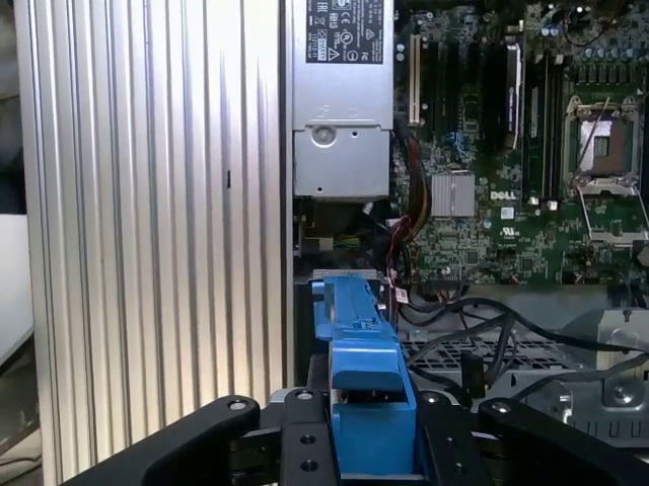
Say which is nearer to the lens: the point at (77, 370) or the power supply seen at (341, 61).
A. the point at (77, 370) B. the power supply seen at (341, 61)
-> B.
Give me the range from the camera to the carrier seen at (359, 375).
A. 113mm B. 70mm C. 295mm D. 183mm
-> A.
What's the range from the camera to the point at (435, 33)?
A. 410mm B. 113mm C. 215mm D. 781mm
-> A.
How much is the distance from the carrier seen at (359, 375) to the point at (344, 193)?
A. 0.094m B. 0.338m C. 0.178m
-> C.
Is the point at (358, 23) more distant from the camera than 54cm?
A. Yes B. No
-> B.
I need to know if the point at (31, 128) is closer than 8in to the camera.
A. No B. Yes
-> A.
